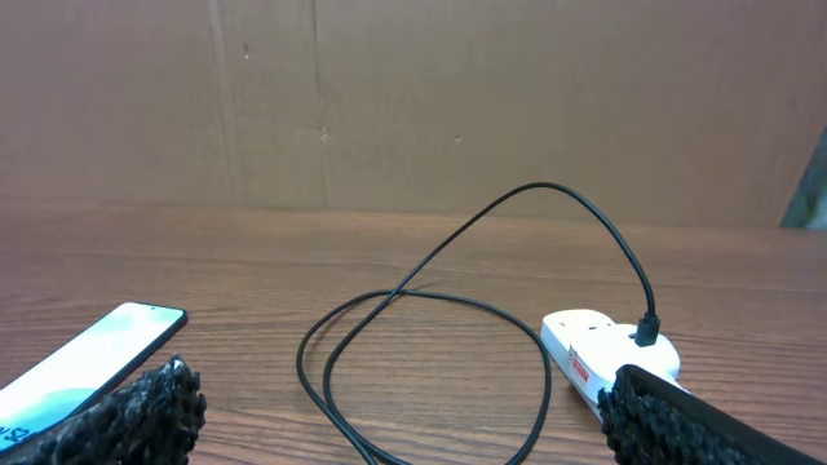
left or right from the jaws to the phone: left
end effector approach offset of the phone: 181 millimeters
